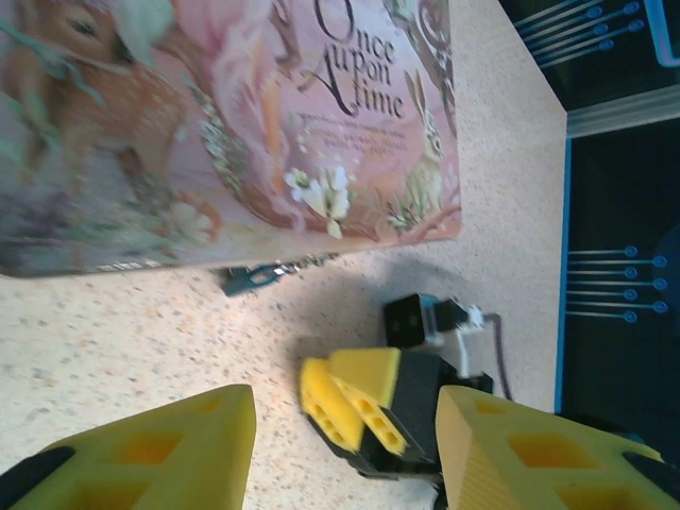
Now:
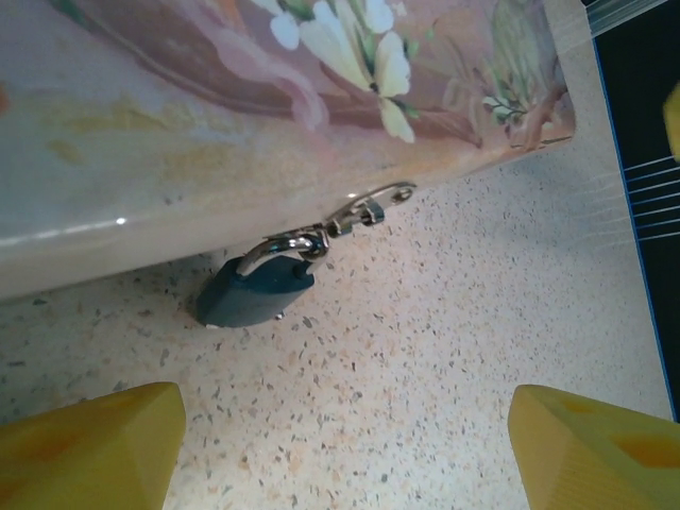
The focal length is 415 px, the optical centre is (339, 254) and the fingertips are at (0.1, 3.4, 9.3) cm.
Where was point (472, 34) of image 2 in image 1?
[392, 185]
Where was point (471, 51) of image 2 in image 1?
[388, 194]
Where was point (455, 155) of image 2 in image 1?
[359, 244]
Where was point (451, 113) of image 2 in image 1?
[365, 225]
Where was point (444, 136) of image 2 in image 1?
[357, 236]
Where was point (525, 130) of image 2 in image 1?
[413, 233]
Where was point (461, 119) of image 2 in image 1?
[370, 228]
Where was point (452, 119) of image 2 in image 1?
[364, 228]
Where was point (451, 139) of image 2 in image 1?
[360, 237]
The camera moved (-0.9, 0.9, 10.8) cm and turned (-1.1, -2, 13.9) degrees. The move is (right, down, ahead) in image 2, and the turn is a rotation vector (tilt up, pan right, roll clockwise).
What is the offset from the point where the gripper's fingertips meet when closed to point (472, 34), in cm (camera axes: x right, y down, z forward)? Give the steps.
Match in image 1: (392, 185)
Lens distortion: small
Corrected for the turn = (392, 185) rotated by (1.1, 2, -13.9) degrees = (388, 164)
Parallax in y = 164 - 34 = 130 px
Pixels from centre = 164 - 254 = -90 px
Depth = (focal length * move down - pixels from centre * move ahead) / parallax = (415 * 0.9 - (-90) * 10.8) / 130 = (373.5 - (-972)) / 130 = 1345.5 / 130 = 10.3 cm
Right of the camera = (x - centre x) * depth / focal length = (472 - 339) * 10.3 / 415 = 3.3 cm
Down from the camera = (y - centre y) * depth / focal length = (34 - 254) * 10.3 / 415 = -5.5 cm
From the fingertips = (right, down, depth) - fingertips = (3.3, -5.5, 10.3) - (0.1, 3.4, 9.3) = (3.2, -8.9, 1.0) cm
Would the fingertips close on that exact spot? no
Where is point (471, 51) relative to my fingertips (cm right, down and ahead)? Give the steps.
Match in image 1: (388, 194)
Lens distortion: small
Corrected for the turn = (388, 194) rotated by (1.1, 2, -13.9) degrees = (386, 174)
Parallax in y = 174 - 51 = 123 px
Pixels from centre = 174 - 254 = -80 px
Depth = (focal length * move down - pixels from centre * move ahead) / parallax = (415 * 0.9 - (-80) * 10.8) / 123 = (373.5 - (-864)) / 123 = 1237.5 / 123 = 10.1 cm
Right of the camera = (x - centre x) * depth / focal length = (471 - 339) * 10.1 / 415 = 3.2 cm
Down from the camera = (y - centre y) * depth / focal length = (51 - 254) * 10.1 / 415 = -4.9 cm
From the fingertips = (right, down, depth) - fingertips = (3.2, -4.9, 10.1) - (0.1, 3.4, 9.3) = (3.1, -8.3, 0.8) cm
Would the fingertips close on that exact spot? no
